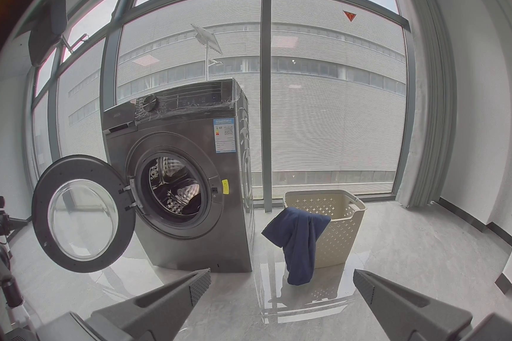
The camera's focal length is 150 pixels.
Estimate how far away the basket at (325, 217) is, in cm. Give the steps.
Physical size ≈ 41.4 cm
Edge pixels: (324, 190), (327, 266)
Size in the image = sqrt((327 - 324)^2 + (266 - 190)^2) = 76 px
Depth = focal length * physical size / size in the image = 150 * 41.4 / 76 = 81.7 cm
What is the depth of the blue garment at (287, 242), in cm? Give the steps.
Physical size ≈ 22.1 cm
Edge pixels: (264, 235), (315, 252)
Size in the image = sqrt((315 - 264)^2 + (252 - 235)^2) = 54 px
Depth = focal length * physical size / size in the image = 150 * 22.1 / 54 = 61.4 cm
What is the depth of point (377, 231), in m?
1.01
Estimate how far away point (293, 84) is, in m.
1.05
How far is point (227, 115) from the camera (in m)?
0.43
